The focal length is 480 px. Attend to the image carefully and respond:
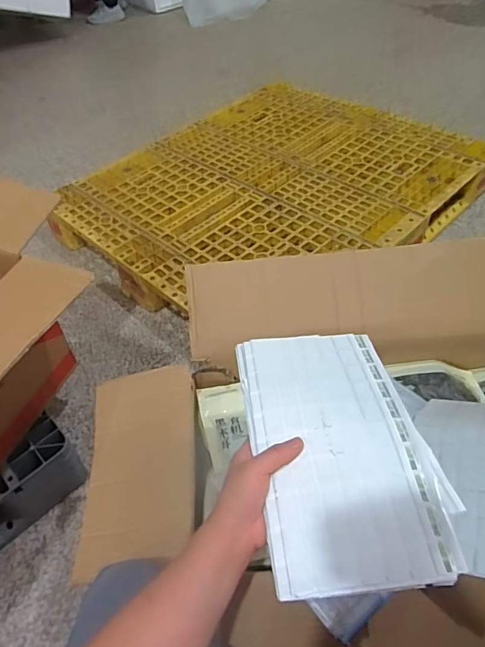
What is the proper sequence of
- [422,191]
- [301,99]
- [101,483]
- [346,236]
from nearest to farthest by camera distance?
[101,483] < [346,236] < [422,191] < [301,99]

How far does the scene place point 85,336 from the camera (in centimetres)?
135.1

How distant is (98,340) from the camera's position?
1.340 metres

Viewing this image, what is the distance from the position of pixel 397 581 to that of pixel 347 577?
1.59 inches

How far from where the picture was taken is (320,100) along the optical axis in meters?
2.032

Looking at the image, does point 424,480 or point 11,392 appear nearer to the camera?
point 424,480

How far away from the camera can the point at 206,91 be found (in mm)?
2661

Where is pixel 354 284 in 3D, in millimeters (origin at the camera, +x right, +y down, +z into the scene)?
(170, -61, 738)

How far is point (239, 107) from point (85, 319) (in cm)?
122.3

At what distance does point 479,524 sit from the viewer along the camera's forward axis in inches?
20.00

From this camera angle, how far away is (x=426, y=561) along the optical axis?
41.3 centimetres

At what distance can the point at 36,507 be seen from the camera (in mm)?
998

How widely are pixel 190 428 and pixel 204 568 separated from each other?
26.3 cm

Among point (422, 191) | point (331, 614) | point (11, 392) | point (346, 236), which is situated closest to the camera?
point (331, 614)

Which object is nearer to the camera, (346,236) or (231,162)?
(346,236)

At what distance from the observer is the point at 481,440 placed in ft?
1.866

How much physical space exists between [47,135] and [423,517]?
2.443 metres

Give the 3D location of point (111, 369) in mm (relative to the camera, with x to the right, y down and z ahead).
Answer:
(-354, 123, 1267)

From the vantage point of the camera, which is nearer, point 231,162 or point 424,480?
point 424,480

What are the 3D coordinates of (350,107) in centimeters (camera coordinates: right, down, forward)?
(44.3, -89.0, 196.1)

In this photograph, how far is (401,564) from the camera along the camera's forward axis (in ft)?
1.365

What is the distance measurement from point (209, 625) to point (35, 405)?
0.693 metres

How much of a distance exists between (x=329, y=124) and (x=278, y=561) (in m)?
1.779
